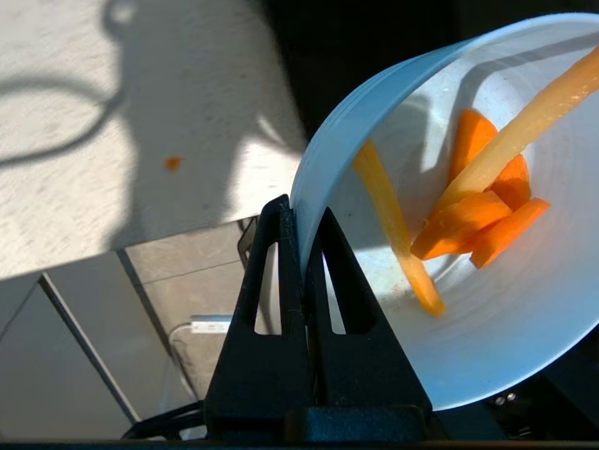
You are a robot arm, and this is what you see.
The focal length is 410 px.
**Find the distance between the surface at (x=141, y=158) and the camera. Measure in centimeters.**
Maybe 24.7cm.

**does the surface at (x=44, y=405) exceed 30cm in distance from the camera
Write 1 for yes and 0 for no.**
1

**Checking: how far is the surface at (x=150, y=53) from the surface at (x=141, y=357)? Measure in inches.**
approx 41.0in

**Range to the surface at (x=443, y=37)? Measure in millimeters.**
245mm or so.

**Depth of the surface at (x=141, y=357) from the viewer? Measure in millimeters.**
Its depth is about 1083mm.

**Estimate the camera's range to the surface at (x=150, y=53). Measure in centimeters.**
It's roughly 21.9cm from the lens.

